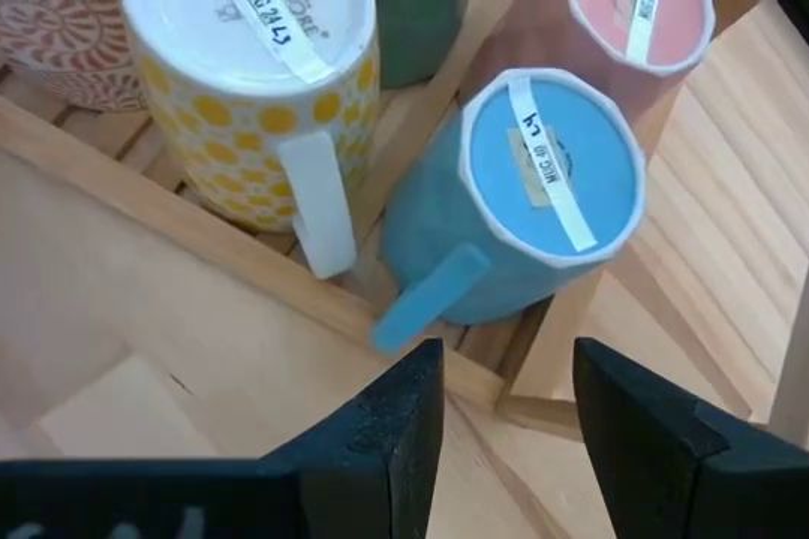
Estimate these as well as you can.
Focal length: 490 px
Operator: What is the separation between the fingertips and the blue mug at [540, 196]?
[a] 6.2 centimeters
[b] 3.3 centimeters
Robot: [a]
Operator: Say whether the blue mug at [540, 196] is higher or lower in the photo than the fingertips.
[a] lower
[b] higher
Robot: [b]
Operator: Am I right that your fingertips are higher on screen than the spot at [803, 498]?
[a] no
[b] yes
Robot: [b]
